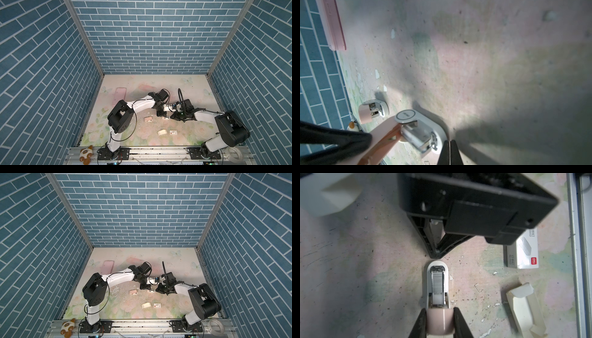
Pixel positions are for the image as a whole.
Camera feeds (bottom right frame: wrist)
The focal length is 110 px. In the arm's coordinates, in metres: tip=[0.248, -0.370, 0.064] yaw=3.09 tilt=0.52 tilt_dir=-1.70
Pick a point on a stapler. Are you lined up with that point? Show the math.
Stapler: at (429, 277)
Where the gripper would land: (438, 312)
Offset right in the picture ≈ -0.009 m
Offset up in the picture ≈ 0.019 m
Picture right, in the arm's axes = (cos(yaw), sin(yaw)) = (cos(3.09), sin(3.09)) = (-0.999, 0.052)
Picture up, in the arm's axes = (-sin(yaw), cos(yaw)) = (-0.052, -0.999)
Move = offset right * picture right + offset up * picture up = -0.009 * (-0.999, 0.052) + 0.019 * (-0.052, -0.999) = (0.008, -0.019) m
Goal = tip + move = (0.248, -0.370) + (0.008, -0.019) = (0.256, -0.389) m
Distance to move = sqrt(0.008^2 + (-0.019)^2) = 0.021 m
Lined up (within 0.02 m)? 0.021 >= 0.02, so no
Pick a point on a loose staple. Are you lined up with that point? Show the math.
Loose staple: at (478, 288)
Where the gripper would land: (438, 312)
Offset right in the picture ≈ 0.058 m
Offset up in the picture ≈ 0.004 m
Picture right, in the arm's axes = (cos(yaw), sin(yaw)) = (cos(3.09), sin(3.09)) = (-0.999, 0.052)
Picture up, in the arm's axes = (-sin(yaw), cos(yaw)) = (-0.052, -0.999)
Move = offset right * picture right + offset up * picture up = 0.058 * (-0.999, 0.052) + 0.004 * (-0.052, -0.999) = (-0.058, -0.001) m
Goal = tip + move = (0.248, -0.370) + (-0.058, -0.001) = (0.190, -0.371) m
Distance to move = sqrt((-0.058)^2 + (-0.001)^2) = 0.058 m
Lined up (within 0.02 m)? 0.058 >= 0.02, so no
